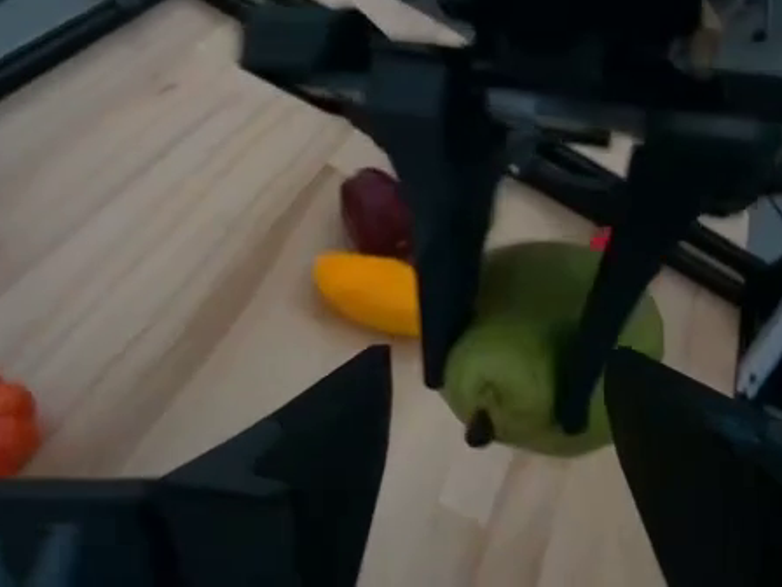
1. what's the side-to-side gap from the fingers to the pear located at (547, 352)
Close to 1.4cm to the right.
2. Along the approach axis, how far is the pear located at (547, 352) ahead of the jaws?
About 3.7cm, forward only.
